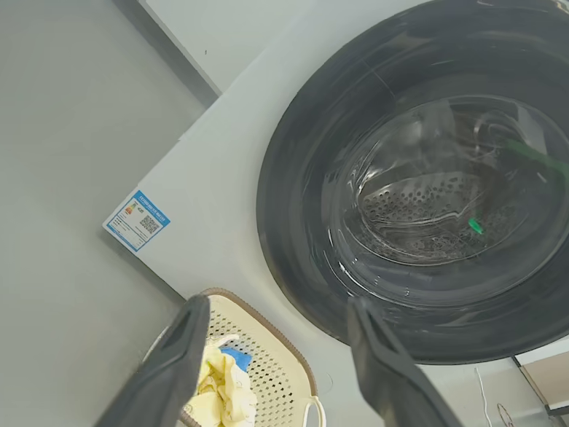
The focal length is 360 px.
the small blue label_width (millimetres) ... 65
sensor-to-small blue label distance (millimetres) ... 564
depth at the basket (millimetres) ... 651
